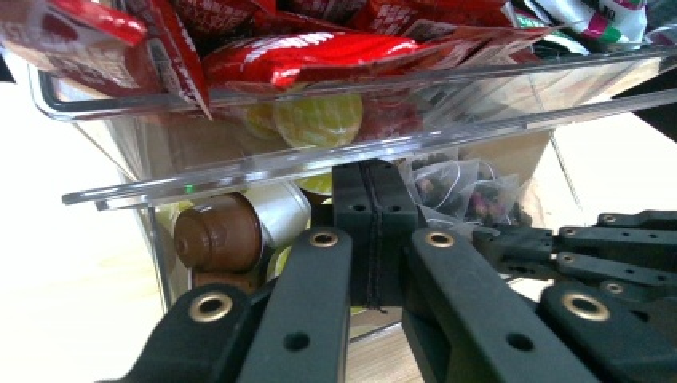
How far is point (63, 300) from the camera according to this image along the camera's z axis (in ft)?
0.76

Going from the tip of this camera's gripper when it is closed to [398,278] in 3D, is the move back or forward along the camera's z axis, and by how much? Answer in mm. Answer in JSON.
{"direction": "back", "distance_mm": 23}

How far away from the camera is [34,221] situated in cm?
26.4

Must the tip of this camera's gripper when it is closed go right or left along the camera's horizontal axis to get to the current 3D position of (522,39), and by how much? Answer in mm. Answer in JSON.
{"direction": "right", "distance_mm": 30}

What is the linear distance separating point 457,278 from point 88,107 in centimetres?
8.0

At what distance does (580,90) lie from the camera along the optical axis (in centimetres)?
15.6

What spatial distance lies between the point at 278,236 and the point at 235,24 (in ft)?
0.46

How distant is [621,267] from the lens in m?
0.16

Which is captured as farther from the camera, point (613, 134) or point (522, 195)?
point (613, 134)

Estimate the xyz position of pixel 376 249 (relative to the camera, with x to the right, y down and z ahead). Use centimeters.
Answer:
(0.9, 1.5, 8.8)

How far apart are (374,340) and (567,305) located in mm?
207

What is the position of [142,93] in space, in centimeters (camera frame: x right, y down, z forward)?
(-3.9, -2.0, 6.9)

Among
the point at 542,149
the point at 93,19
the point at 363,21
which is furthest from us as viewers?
the point at 542,149

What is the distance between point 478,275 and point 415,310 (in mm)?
19

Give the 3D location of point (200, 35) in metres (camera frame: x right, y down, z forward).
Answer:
(-0.033, -0.038, 0.083)

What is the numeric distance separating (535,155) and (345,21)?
0.690 feet

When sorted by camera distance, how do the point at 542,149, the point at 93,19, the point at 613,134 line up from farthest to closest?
the point at 613,134 → the point at 542,149 → the point at 93,19

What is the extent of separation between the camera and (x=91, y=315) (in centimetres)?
22.9

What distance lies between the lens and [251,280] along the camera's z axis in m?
0.19

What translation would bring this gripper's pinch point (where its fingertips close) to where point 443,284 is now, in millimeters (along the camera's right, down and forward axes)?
(9, 15, -48)

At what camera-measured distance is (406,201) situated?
0.09 meters

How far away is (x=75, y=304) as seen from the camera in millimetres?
232

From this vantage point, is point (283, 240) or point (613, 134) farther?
point (613, 134)

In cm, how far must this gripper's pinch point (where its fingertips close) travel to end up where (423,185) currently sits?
13.1

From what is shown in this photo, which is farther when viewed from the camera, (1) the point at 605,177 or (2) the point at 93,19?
(1) the point at 605,177

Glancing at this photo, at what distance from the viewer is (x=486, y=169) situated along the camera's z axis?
0.25m

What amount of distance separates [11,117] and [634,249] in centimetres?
48.7
